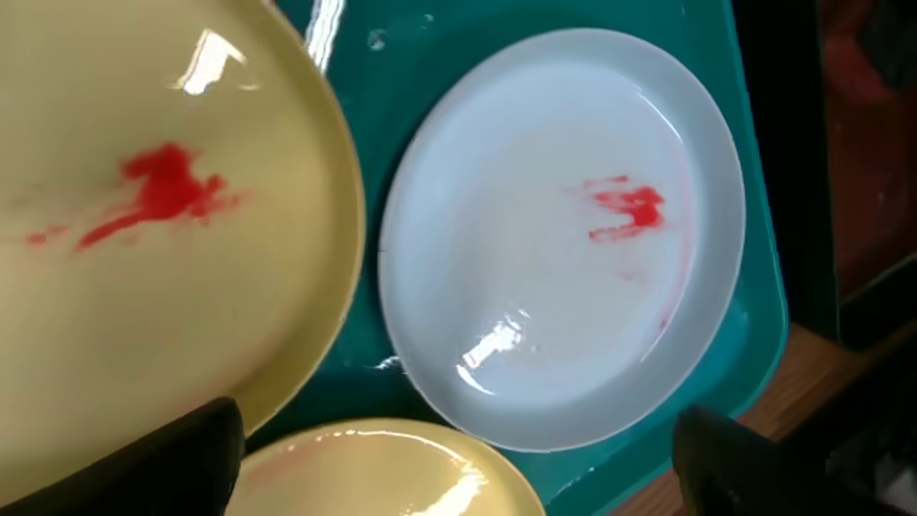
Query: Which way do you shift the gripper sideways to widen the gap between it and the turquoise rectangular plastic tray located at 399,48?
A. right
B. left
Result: A
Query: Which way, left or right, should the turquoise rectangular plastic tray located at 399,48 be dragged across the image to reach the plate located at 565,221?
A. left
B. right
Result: B
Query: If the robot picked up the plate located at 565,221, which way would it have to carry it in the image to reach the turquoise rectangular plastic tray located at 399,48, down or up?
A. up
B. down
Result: A
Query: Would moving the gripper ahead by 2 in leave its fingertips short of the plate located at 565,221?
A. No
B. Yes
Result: B
